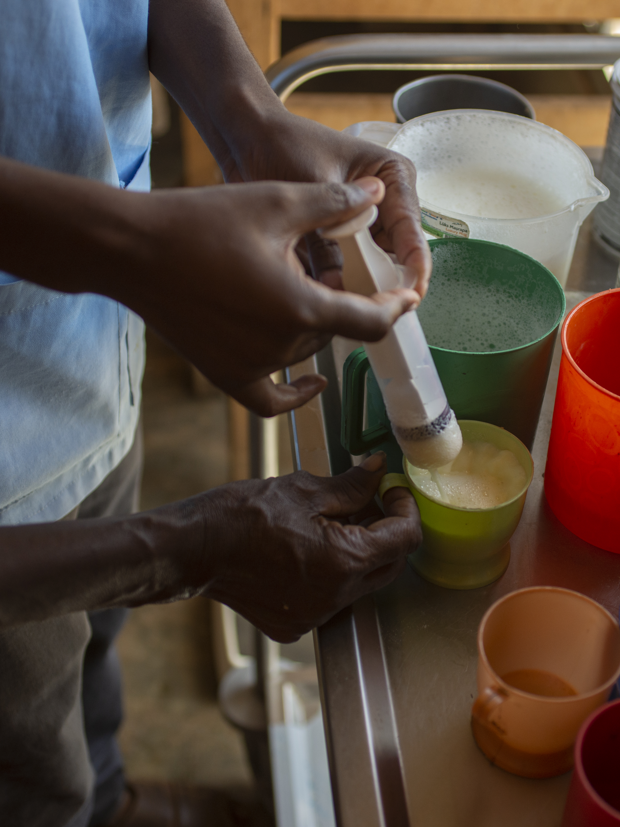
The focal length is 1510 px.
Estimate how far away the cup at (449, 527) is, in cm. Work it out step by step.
Opposite edges: (463, 419), (462, 588)
Actual span ~ 9.6 cm
Apparent span = sqrt((463 - 462)**2 + (588 - 419)**2) = 169 px
Depth = focal length * actual span / apparent span = 1510 * 9.6 / 169 = 85.8 cm
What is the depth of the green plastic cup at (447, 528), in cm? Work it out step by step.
Opposite edges: (461, 419), (461, 589)
Actual span ~ 9.6 cm
Apparent span = 589 - 419 = 170 px
Depth = focal length * actual span / apparent span = 1510 * 9.6 / 170 = 85.3 cm
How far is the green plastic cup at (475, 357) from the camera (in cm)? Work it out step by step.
Opposite edges: (345, 361), (550, 360)
Actual span ~ 12.3 cm
Apparent span = sqrt((550 - 345)**2 + (361 - 360)**2) = 205 px
Depth = focal length * actual span / apparent span = 1510 * 12.3 / 205 = 90.6 cm
